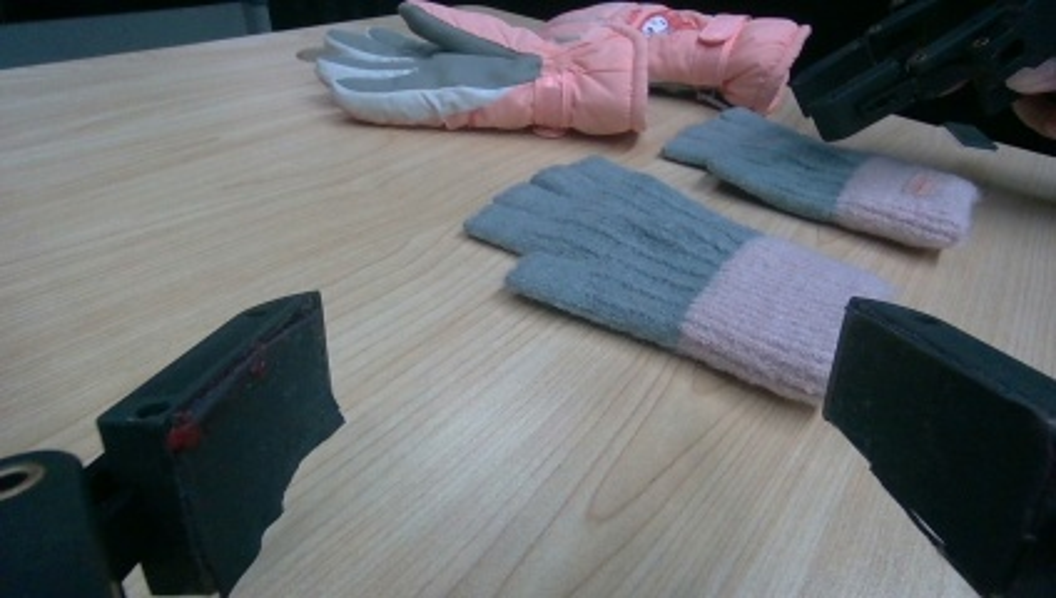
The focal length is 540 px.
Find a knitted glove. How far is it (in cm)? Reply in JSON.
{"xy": [902, 203], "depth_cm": 25.4}
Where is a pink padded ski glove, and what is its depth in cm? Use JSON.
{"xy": [486, 78], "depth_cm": 31.4}
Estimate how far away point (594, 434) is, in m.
0.157
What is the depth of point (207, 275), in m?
0.202
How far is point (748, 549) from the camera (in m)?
0.134
